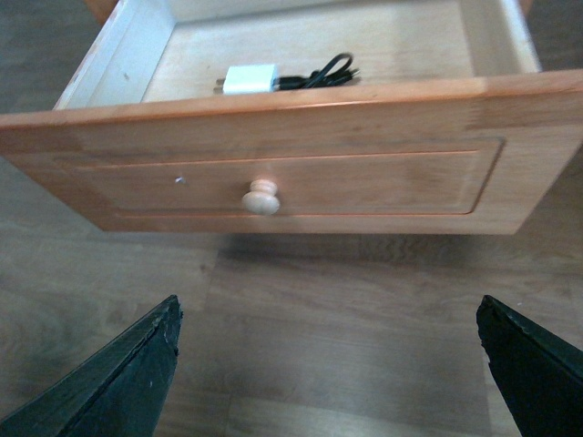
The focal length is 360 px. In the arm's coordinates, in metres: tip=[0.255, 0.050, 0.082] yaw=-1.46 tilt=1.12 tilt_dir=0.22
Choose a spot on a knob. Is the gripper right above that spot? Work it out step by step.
Knob: at (260, 198)
Where the gripper would land: (368, 427)
Gap right in the image ≈ -0.049 m
Gap up in the image ≈ 0.110 m
Image right, in the arm's axes = (cos(yaw), sin(yaw)) = (cos(-1.46), sin(-1.46)) = (0.111, -0.994)
Image up, in the arm's axes = (-sin(yaw), cos(yaw)) = (0.994, 0.111)
Move = gap right × image right + gap up × image up = -0.049 × (0.111, -0.994) + 0.110 × (0.994, 0.111) = (0.104, 0.061) m
New position = tip + move = (0.255, 0.050) + (0.104, 0.061) = (0.359, 0.111) m
Distance to move = √(0.104² + 0.061²) = 0.121 m
Lined up (within 0.02 m)? 0.121 ≥ 0.02, so no
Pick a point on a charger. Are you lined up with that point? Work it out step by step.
Charger: at (250, 78)
Where the gripper would land: (368, 427)
Gap right in the image ≈ -0.074 m
Gap up in the image ≈ 0.269 m
Image right, in the arm's axes = (cos(yaw), sin(yaw)) = (cos(-1.46), sin(-1.46)) = (0.111, -0.994)
Image up, in the arm's axes = (-sin(yaw), cos(yaw)) = (0.994, 0.111)
Move = gap right × image right + gap up × image up = -0.074 × (0.111, -0.994) + 0.269 × (0.994, 0.111) = (0.259, 0.103) m
New position = tip + move = (0.255, 0.050) + (0.259, 0.103) = (0.514, 0.153) m
Distance to move = √(0.259² + 0.103²) = 0.279 m
Lined up (within 0.02 m)? 0.279 ≥ 0.02, so no
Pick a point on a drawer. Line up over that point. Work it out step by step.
Drawer: at (365, 183)
Where the gripper would land: (368, 427)
Gap right in the image ≈ 0.020 m
Gap up in the image ≈ 0.117 m
Image right, in the arm's axes = (cos(yaw), sin(yaw)) = (cos(-1.46), sin(-1.46)) = (0.111, -0.994)
Image up, in the arm's axes = (-sin(yaw), cos(yaw)) = (0.994, 0.111)
Move = gap right × image right + gap up × image up = 0.020 × (0.111, -0.994) + 0.117 × (0.994, 0.111) = (0.119, -0.007) m
New position = tip + move = (0.255, 0.050) + (0.119, -0.007) = (0.374, 0.043) m
Distance to move = √(0.119² + (-0.007)²) = 0.119 m
Lined up before moving (within 0.02 m)? 0.119 ≥ 0.02, so no
